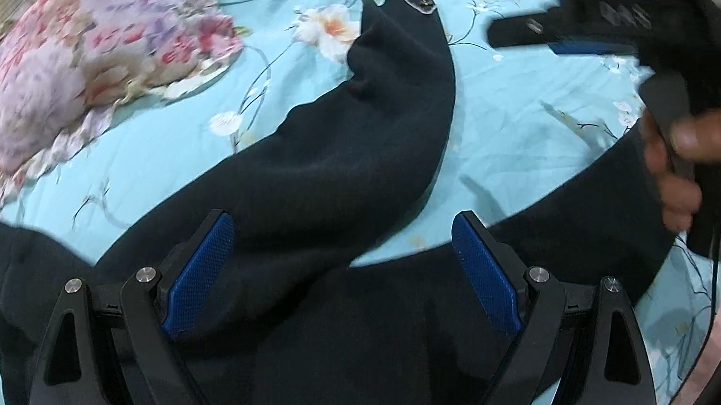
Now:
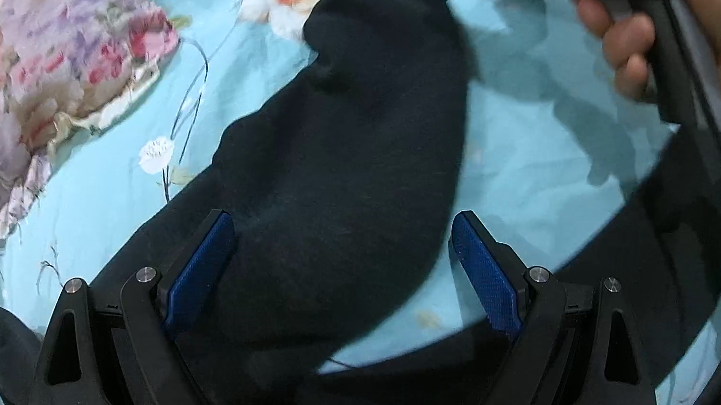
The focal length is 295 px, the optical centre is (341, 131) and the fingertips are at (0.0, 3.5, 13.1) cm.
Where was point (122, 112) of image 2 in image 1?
[192, 89]
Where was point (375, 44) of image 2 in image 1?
[396, 71]
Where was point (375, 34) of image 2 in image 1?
[397, 64]
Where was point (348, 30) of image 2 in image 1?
[378, 60]
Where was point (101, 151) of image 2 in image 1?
[167, 116]
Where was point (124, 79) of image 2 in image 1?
[191, 66]
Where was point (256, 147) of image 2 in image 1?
[310, 126]
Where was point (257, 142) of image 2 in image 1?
[311, 123]
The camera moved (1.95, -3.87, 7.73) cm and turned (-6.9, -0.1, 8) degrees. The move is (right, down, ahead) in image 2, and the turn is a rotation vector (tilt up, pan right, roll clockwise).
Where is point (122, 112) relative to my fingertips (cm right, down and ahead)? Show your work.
In image 1: (192, 89)
Lens distortion: too large to triangulate
Depth ≈ 19.8 cm
Right of the camera ≈ -18.4 cm
Down from the camera ≈ -1.6 cm
From the fingertips = (right, down, depth) − fingertips = (-18.4, -1.6, 19.8) − (0.0, 3.5, 13.1) = (-18.4, -5.1, 6.7) cm
Between the fingers? no
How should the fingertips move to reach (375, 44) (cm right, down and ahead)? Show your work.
In image 1: (396, 71)
Lens distortion: small
With the camera's turn undone = (396, 71) rotated by (6.9, 0.1, -8) degrees = (387, 25)
Disparity in y = 25 − 44 = -19 px
Pixels from centre = 25 − 131 = -106 px
Depth = (focal length × move down − pixels from centre × move ahead) / disparity = (295 × (-3.87) − (-106) × 7.73) / (-19) = (-1141.65 − (-819.38)) / (-19) = -322.27 / (-19) = 17.0 cm
Right of the camera ≈ 2.0 cm
Down from the camera ≈ -5.2 cm
From the fingertips = (right, down, depth) − fingertips = (2.0, -5.2, 17.0) − (0.0, 3.5, 13.1) = (2.0, -8.7, 3.9) cm
Between the fingers? no
